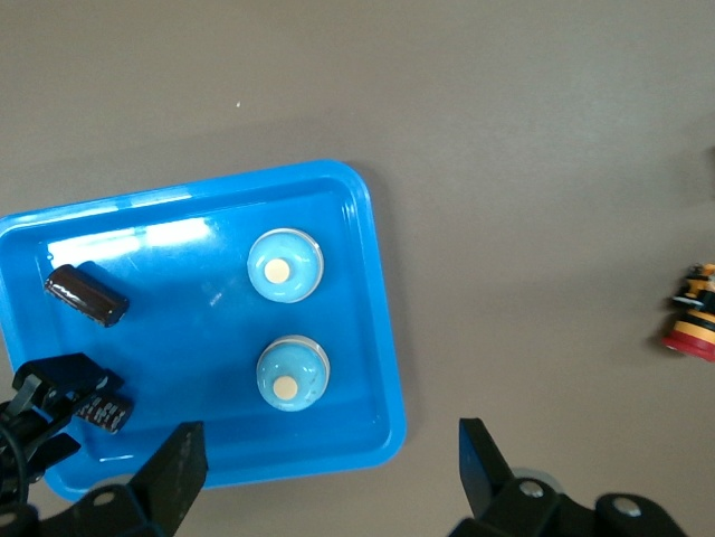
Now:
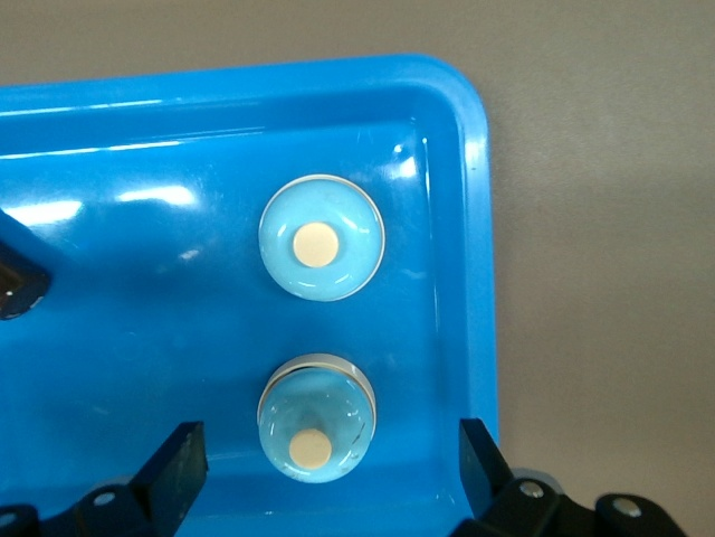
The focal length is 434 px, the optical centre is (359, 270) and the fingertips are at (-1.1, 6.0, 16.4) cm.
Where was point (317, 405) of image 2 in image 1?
[289, 363]
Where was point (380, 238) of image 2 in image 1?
[317, 262]
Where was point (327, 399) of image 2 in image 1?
[294, 359]
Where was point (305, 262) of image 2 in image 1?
[273, 281]
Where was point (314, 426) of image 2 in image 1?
[287, 374]
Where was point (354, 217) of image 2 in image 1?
[299, 253]
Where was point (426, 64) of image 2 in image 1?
[329, 164]
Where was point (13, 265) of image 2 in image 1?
[109, 295]
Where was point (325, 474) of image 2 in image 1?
[297, 404]
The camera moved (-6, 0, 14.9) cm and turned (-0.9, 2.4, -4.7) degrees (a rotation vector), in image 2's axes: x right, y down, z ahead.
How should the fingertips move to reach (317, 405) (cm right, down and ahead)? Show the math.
In image 1: (289, 363)
Lens distortion: small
With the camera's turn undone = (289, 363) rotated by (0.9, -2.4, 4.7) degrees = (263, 350)
Shift in y = 350 - 405 = -55 px
Pixels from centre = 350 - 270 = 80 px
Depth = (focal length × move down - pixels from centre × move ahead) / shift = (434 × 0 - 80 × 14.9) / (-55) = (0 - 1192) / (-55) = -1192 / (-55) = 21.7 cm
Right of the camera = (x - centre x) × depth / focal length = (317 - 359) × 21.7 / 434 = -2.1 cm
Down from the camera = (y - centre y) × depth / focal length = (405 - 270) × 21.7 / 434 = 6.8 cm
Offset = (right, down, depth) - fingertips = (-2.1, 6.8, 21.7) - (-1.1, 6.0, 16.4) = (-1.0, 0.8, 5.3) cm
Would the fingertips close on that exact spot? no
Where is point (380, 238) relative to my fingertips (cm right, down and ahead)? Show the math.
In image 1: (317, 262)
Lens distortion: small
With the camera's turn undone = (317, 262) rotated by (0.9, -2.4, 4.7) degrees = (300, 251)
Shift in x = 300 - 380 = -80 px
Pixels from centre = 300 - 359 = -59 px
Depth = (focal length × move right - pixels from centre × move ahead) / shift = (434 × (-6) - (-59) × 14.9) / (-80) = (-2604 - (-879.1)) / (-80) = -1724.9 / (-80) = 21.6 cm
Right of the camera = (x - centre x) × depth / focal length = (380 - 359) × 21.6 / 434 = 1.0 cm
Down from the camera = (y - centre y) × depth / focal length = (238 - 270) × 21.6 / 434 = -1.6 cm
Offset = (right, down, depth) - fingertips = (1.0, -1.6, 21.6) - (-1.1, 6.0, 16.4) = (2.1, -7.6, 5.2) cm
Would the fingertips close on that exact spot? no
